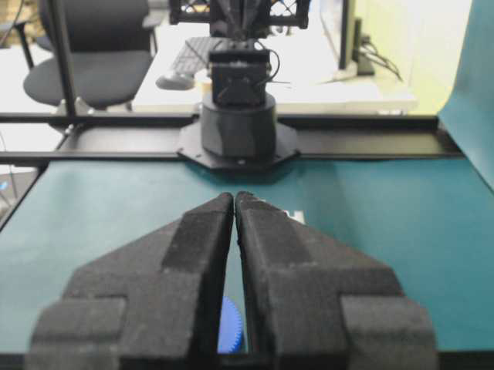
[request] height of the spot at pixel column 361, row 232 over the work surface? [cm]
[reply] 0.0 cm
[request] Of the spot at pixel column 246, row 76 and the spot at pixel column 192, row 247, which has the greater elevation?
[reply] the spot at pixel column 192, row 247
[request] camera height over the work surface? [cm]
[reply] 37.9 cm
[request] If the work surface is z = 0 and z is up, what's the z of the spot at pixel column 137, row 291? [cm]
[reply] 33.2 cm
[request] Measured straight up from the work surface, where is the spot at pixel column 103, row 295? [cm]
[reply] 33.2 cm
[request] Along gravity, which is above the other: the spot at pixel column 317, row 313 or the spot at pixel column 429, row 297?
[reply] the spot at pixel column 317, row 313
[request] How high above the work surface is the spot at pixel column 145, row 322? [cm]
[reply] 33.2 cm
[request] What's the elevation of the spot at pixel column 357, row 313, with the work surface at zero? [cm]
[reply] 33.2 cm
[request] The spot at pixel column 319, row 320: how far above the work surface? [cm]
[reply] 33.2 cm
